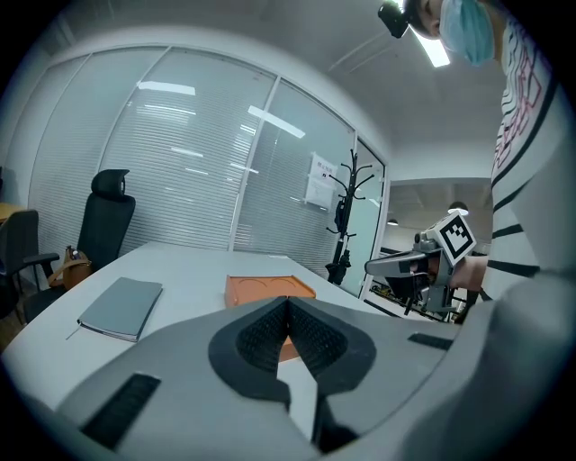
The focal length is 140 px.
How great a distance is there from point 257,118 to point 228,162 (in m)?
0.457

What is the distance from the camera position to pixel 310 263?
1.326 metres

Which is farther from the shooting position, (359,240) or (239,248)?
(359,240)

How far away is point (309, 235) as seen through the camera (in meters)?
1.268

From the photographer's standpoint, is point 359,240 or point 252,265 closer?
point 252,265

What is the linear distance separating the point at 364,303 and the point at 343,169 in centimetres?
137.7

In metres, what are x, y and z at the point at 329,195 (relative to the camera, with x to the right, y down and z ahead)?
(0.429, -0.354, 1.329)

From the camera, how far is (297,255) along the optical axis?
1.231 metres

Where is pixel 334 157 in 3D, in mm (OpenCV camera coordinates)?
(499, -788, 1312)

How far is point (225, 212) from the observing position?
0.894 metres

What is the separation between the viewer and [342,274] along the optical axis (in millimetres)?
1041

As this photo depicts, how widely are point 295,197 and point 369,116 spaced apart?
203.6cm

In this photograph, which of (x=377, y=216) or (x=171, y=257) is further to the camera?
(x=377, y=216)

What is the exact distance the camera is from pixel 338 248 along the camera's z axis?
43.69 inches

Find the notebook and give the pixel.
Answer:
[121,306]

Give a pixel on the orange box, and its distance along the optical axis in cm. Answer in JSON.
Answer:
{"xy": [267, 289], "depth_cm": 37.9}

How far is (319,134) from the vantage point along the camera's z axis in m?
1.194

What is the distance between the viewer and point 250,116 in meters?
0.862

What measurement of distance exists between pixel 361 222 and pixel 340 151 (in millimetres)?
1057
